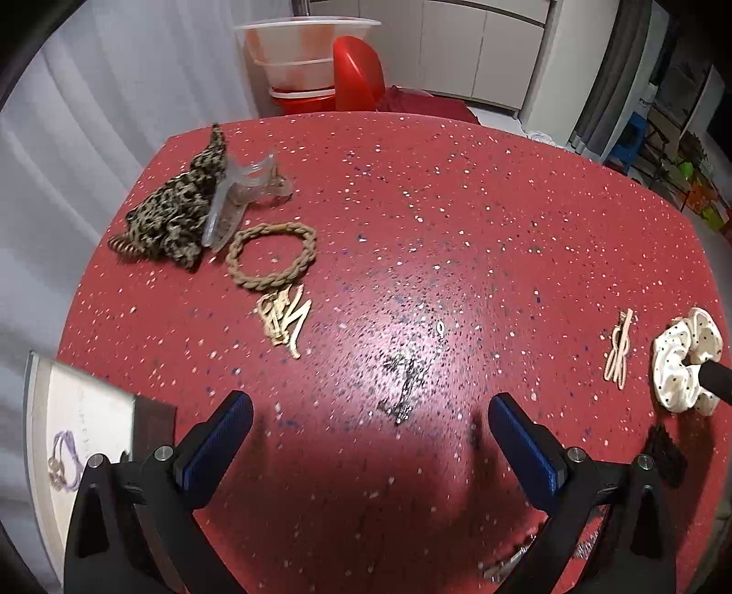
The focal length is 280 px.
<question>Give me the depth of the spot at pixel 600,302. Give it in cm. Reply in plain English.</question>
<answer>The range from the camera to the spot at pixel 600,302 is 14.4 cm.</answer>
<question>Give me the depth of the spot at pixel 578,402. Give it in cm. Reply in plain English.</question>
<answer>The range from the camera to the spot at pixel 578,402 is 12.2 cm.</answer>
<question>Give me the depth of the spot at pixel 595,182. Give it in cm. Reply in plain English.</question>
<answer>The range from the camera to the spot at pixel 595,182 is 19.4 cm.</answer>
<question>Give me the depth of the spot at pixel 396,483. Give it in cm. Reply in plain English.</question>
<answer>The range from the camera to the spot at pixel 396,483 is 11.4 cm.</answer>
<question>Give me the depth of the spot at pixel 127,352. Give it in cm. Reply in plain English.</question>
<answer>The range from the camera to the spot at pixel 127,352 is 14.2 cm.</answer>
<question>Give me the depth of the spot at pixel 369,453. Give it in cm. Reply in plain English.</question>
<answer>The range from the camera to the spot at pixel 369,453 is 12.0 cm.</answer>
